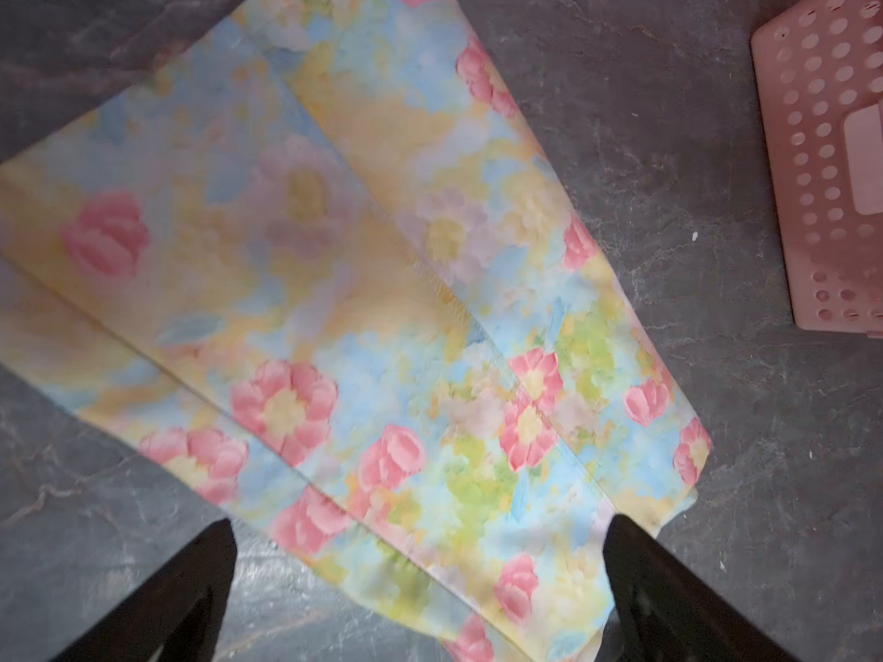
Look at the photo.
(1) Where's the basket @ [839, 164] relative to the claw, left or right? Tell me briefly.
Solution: To bring the tool in line with the basket @ [839, 164], nudge it right.
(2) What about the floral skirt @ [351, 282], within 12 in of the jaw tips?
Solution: Yes
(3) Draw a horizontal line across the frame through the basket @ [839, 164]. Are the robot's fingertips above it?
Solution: No.
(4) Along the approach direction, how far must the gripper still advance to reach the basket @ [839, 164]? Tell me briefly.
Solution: The approach-axis offset between the TCP and the basket @ [839, 164] is 233 mm.
